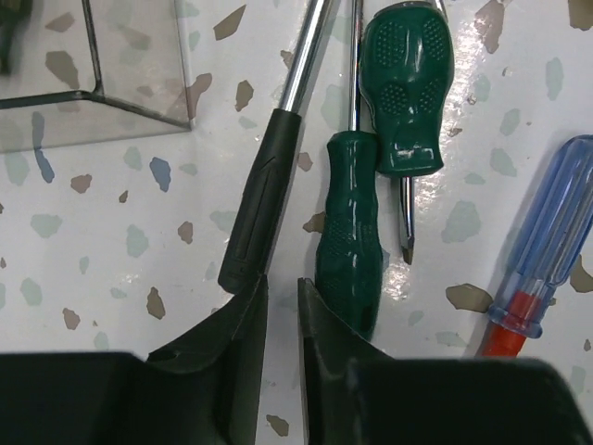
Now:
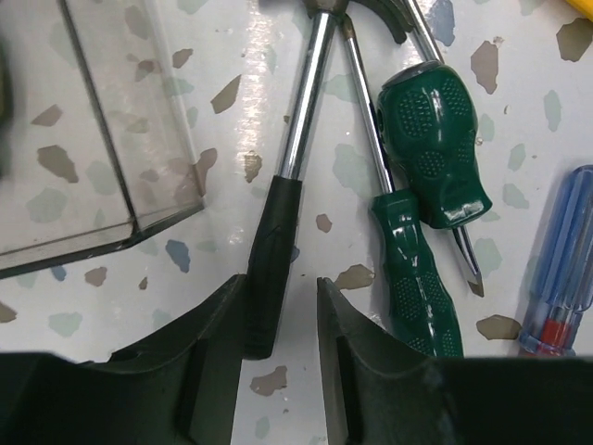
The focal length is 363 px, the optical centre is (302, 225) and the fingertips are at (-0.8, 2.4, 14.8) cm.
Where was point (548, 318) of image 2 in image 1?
[518, 289]
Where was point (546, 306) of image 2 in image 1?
[518, 277]
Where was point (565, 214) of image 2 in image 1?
[552, 186]
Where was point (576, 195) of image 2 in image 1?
[564, 166]
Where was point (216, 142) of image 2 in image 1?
[212, 67]
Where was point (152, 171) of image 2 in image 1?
[148, 87]
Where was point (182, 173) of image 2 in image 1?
[176, 94]
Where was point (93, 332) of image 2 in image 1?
[69, 237]
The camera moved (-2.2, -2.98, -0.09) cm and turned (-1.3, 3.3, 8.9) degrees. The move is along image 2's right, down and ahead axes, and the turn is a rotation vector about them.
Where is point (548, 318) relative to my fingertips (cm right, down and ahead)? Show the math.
Same point in image 1: (518, 289)
Lens distortion: small
Without the rotation = (518, 289) rotated by (1.3, -3.3, -8.9) degrees = (496, 247)
Parallax in y = 247 - 318 = -71 px
Pixels from centre = 247 - 225 = 22 px
Depth = (focal length * move down - pixels from centre * move ahead) / parallax = (363 * (-2.98) - 22 * (-0.09)) / (-71) = (-1081.74 - (-1.98)) / (-71) = -1079.76 / (-71) = 15.2 cm
Right of the camera ~ 10.5 cm
Down from the camera ~ 4.0 cm
Offset = (right, down, depth) - fingertips = (10.5, 4.0, 15.2) - (-0.8, 2.4, 14.8) = (11.3, 1.6, 0.4) cm
Between the fingers? no
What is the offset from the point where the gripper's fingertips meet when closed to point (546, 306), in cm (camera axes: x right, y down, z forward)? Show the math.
Same point in image 1: (518, 277)
Lens distortion: small
Without the rotation = (518, 277) rotated by (1.3, -3.3, -8.9) degrees = (495, 236)
Parallax in y = 236 - 306 = -70 px
Pixels from centre = 236 - 225 = 11 px
Depth = (focal length * move down - pixels from centre * move ahead) / parallax = (363 * (-2.98) - 11 * (-0.09)) / (-70) = (-1081.74 - (-0.99)) / (-70) = -1080.75 / (-70) = 15.4 cm
Right of the camera ~ 10.5 cm
Down from the camera ~ 3.5 cm
Offset = (right, down, depth) - fingertips = (10.5, 3.5, 15.4) - (-0.8, 2.4, 14.8) = (11.3, 1.1, 0.6) cm
Between the fingers? no
